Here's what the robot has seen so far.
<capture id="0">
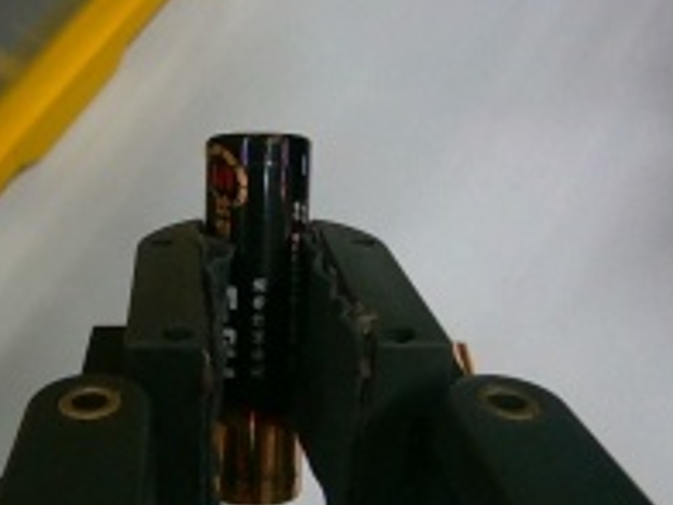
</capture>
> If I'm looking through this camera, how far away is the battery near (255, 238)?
It's roughly 3.5 inches from the lens.
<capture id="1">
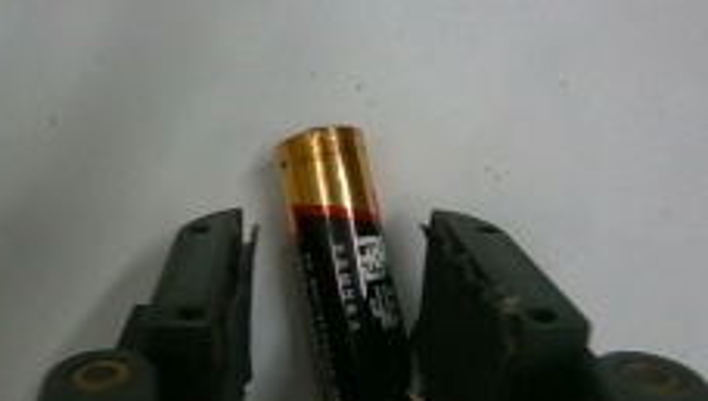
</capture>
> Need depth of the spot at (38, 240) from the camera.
4.1 inches or so.
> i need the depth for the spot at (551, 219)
It's 4.6 inches away.
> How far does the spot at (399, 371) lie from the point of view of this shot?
3.8 inches or so.
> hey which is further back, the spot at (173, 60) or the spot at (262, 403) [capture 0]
I'd go with the spot at (173, 60).
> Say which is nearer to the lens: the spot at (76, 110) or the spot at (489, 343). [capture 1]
The nearer one is the spot at (489, 343).
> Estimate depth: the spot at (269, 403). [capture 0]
3.7 inches or so.
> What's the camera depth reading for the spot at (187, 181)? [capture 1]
Approximately 4.3 inches.
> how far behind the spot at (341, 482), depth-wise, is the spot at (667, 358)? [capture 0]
7.9 inches farther.
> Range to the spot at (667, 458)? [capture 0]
Its depth is about 10.2 inches.
